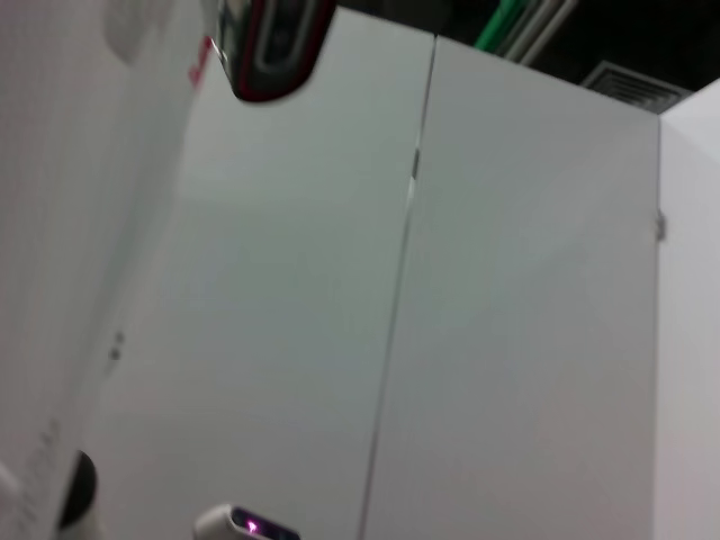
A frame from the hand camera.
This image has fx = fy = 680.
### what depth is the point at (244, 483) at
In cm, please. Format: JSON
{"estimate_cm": 79.2}

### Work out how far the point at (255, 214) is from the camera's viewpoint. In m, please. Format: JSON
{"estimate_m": 0.885}

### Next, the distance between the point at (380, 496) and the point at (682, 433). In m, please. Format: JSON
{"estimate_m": 0.436}

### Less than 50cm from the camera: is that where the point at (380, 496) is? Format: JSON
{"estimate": false}

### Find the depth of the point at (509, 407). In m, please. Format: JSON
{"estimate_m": 0.914}

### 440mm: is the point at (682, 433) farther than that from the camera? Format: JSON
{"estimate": true}

